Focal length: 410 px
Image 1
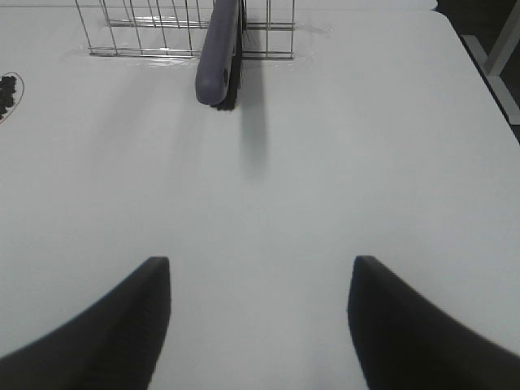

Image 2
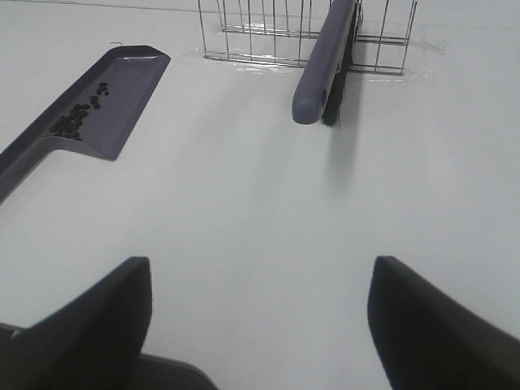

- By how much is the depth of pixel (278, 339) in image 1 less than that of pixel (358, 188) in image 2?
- 10.2 centimetres
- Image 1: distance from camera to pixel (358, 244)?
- 40.7 centimetres
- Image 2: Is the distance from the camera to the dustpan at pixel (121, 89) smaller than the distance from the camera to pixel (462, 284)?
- no
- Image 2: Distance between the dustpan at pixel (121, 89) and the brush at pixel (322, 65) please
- 32.0 centimetres
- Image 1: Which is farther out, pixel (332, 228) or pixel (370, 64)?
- pixel (370, 64)
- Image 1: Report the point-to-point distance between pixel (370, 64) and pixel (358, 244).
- 30.2 centimetres
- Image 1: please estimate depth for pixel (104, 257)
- 39.4 centimetres
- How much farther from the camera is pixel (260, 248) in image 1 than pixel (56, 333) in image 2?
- 32.5 centimetres
